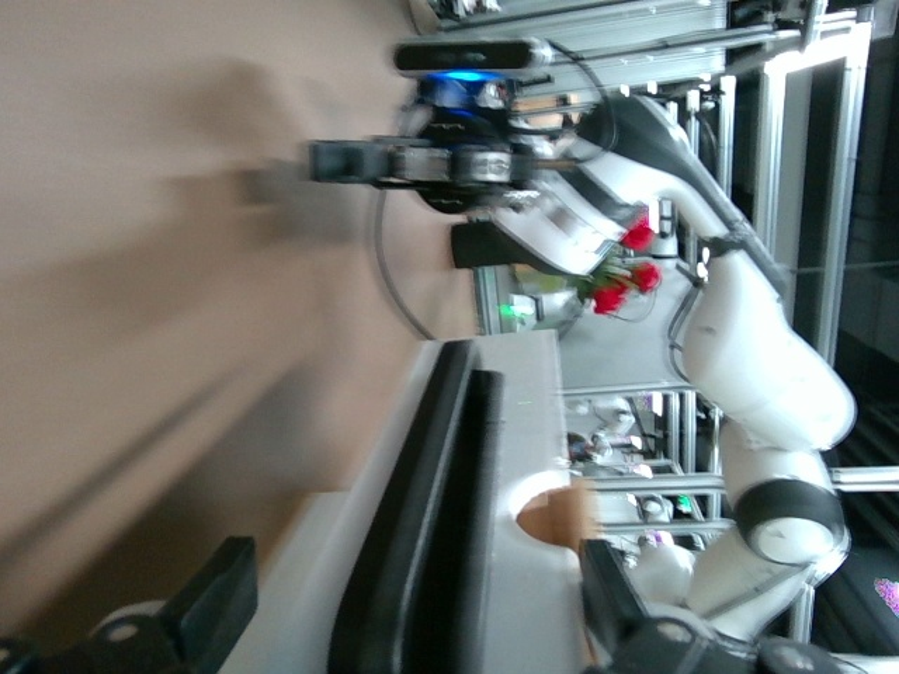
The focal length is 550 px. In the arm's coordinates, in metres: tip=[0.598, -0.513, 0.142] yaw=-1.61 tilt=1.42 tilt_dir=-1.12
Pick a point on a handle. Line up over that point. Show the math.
Handle: at (423, 532)
Spot straight below the gripper: (411, 549)
Error right in the picture ~ 0.003 m
Error up in the picture ~ 0.004 m
Picture right, in the arm's axes = (cos(yaw), sin(yaw)) = (cos(-1.61), sin(-1.61)) = (-0.039, -0.999)
Picture up, in the arm's axes = (-sin(yaw), cos(yaw)) = (0.999, -0.039)
Move = error right * picture right + error up * picture up = 0.003 * (-0.039, -0.999) + 0.004 * (0.999, -0.039) = (0.004, -0.003) m
New position = tip + move = (0.598, -0.513) + (0.004, -0.003) = (0.602, -0.516) m
Length of the move = sqrt(0.004**2 + (-0.003)**2) = 0.005 m
Lined up to begin with (within 0.02 m)? 0.005 < 0.02, so yes
